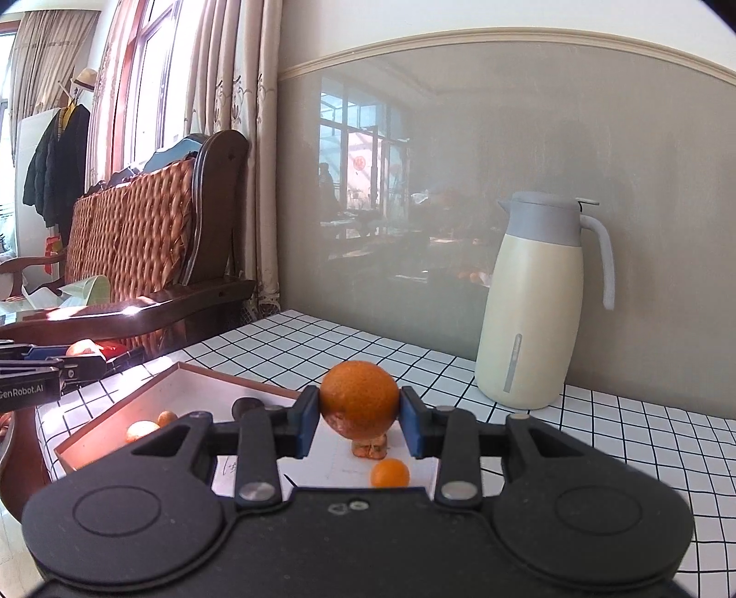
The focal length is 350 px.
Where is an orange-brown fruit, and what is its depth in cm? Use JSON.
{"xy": [359, 395], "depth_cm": 11.9}
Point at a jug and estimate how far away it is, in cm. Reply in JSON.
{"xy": [535, 296], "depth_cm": 36.4}
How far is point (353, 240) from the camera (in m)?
0.66
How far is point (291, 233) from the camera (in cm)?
74.1
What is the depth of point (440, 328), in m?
0.59
